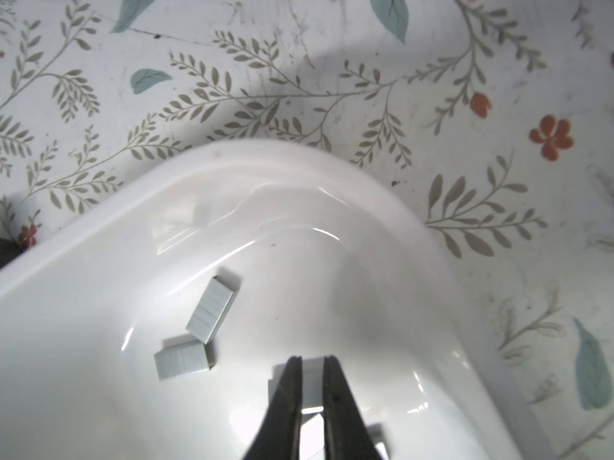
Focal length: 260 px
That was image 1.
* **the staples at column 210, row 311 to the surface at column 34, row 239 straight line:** 11 cm
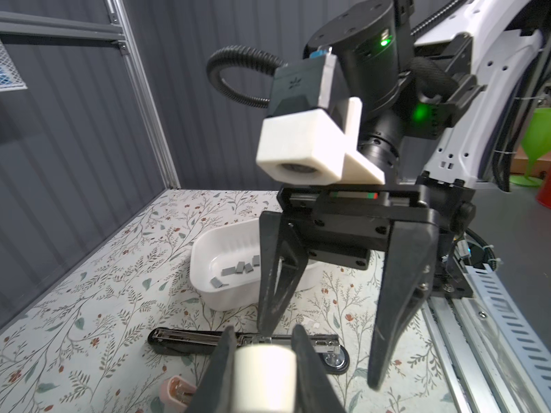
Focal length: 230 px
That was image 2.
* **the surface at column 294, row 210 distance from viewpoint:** 18 cm
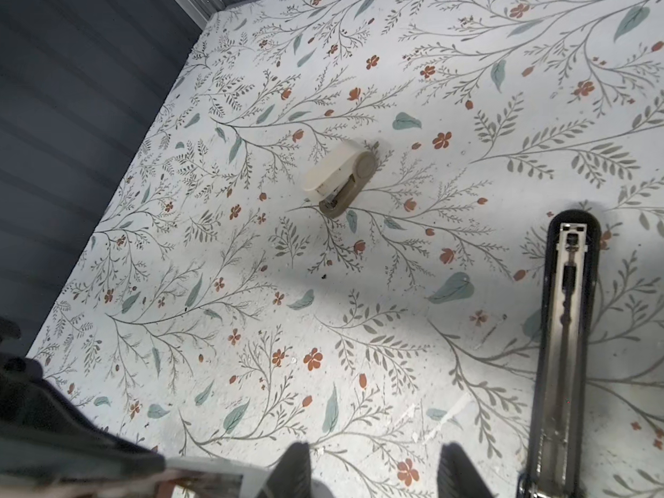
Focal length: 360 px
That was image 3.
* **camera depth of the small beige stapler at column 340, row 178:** 31 cm
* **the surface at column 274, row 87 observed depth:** 47 cm
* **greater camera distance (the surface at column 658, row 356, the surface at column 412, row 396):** the surface at column 412, row 396
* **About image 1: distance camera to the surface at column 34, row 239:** 15 cm
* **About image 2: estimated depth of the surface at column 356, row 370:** 31 cm
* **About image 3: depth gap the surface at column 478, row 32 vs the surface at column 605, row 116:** 9 cm
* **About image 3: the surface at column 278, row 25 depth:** 53 cm
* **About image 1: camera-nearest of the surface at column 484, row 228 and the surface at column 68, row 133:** the surface at column 484, row 228
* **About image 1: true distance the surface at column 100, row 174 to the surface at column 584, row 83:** 23 cm
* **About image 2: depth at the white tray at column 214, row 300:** 37 cm
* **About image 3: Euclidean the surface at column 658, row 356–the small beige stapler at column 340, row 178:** 24 cm
